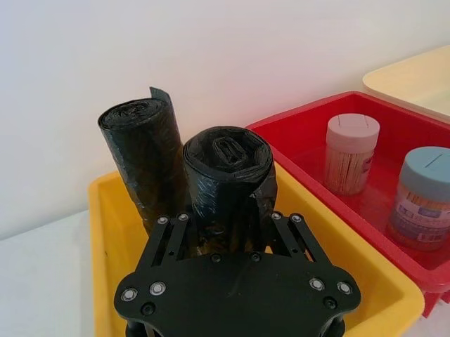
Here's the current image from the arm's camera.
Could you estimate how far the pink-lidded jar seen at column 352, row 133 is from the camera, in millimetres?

Maybe 274 millimetres.

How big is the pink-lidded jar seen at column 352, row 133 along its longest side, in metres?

It's 0.090 metres long.

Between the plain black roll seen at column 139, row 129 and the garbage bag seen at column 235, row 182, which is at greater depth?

The plain black roll is the farther one.

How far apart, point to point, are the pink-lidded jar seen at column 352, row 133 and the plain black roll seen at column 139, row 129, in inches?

8.2 inches or so.

